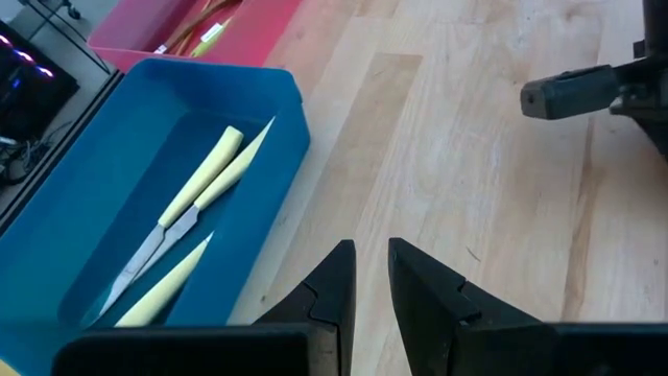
- Tell me how far into the scene the blue tray at pixel (283, 137) sits, measured from the camera. Give it in inches. Format: JSON
- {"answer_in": 10.3}
- Now find how far the blue tray at pixel (283, 137) is from the spot at (409, 128). Give it in inches. Format: JSON
- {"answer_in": 4.2}
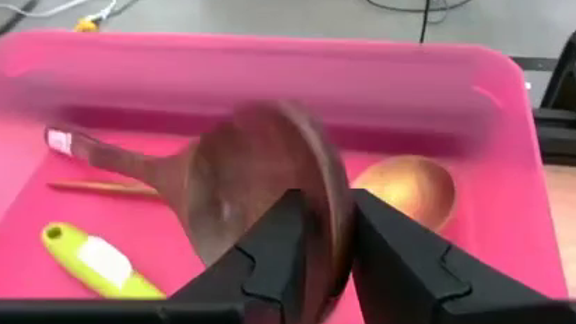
- Tell me how far into the scene the paler wooden spoon at pixel (407, 190) sits, measured from the camera. Give it in inches. Format: JSON
- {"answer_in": 8.2}
- Now find how far the green spoon at pixel (97, 260) is from the paler wooden spoon at pixel (407, 190). Give it in inches. Format: JSON
- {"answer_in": 5.6}
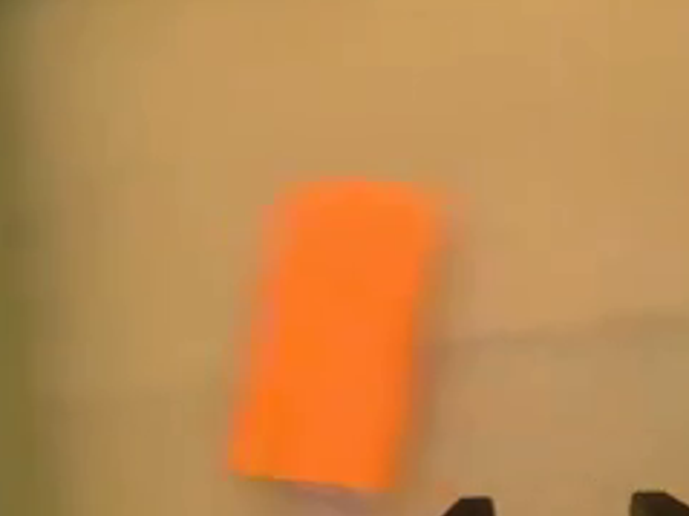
- Tell me how far into the scene the spot at (283, 283) sits, measured from the camera. Give it in inches. Format: JSON
- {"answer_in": 7.1}
- Now find how far the spot at (246, 211) is from the spot at (272, 384). Give it in inches. Format: JSON
- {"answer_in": 1.5}
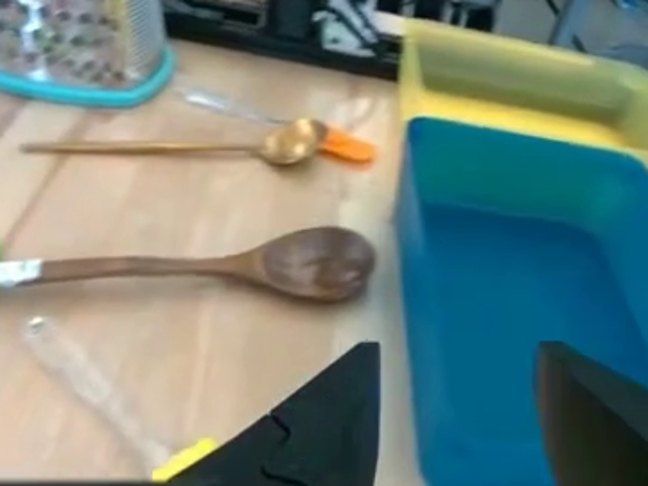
- Tell me how far into the scene the spot at (616, 9) sits, measured from the camera. Give it in inches. Format: JSON
- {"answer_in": 123.2}
- Now find how far the blue tray at pixel (541, 298) is from the spot at (293, 223). Give it in inches. Format: JSON
- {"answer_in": 6.9}
